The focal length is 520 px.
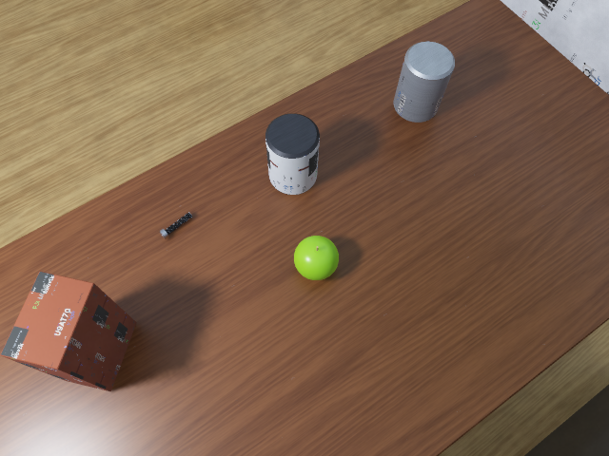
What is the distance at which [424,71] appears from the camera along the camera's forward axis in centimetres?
75.6

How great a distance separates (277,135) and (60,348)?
0.371 meters

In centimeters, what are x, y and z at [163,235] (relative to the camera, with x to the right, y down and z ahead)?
(-20.2, 1.0, 74.6)

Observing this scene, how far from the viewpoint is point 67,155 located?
154.1 centimetres

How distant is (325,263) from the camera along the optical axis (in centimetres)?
69.1

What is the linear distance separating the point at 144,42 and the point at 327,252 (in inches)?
53.05

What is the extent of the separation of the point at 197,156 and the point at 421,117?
1.186 ft

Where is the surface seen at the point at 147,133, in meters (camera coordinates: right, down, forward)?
(-0.474, -0.287, 1.577)

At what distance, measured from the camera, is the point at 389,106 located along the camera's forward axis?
2.838ft

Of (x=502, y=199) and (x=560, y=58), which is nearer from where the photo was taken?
(x=502, y=199)

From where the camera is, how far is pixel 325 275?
703mm

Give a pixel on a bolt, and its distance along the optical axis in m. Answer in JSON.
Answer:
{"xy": [175, 225], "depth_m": 0.756}

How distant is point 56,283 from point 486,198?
1.974 ft

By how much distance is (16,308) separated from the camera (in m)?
0.713

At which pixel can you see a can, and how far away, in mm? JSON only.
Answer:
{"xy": [422, 81], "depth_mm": 761}

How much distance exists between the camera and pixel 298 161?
27.68 inches

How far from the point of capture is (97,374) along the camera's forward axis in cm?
61.5

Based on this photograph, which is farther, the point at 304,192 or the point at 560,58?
the point at 560,58

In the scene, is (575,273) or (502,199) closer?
(575,273)
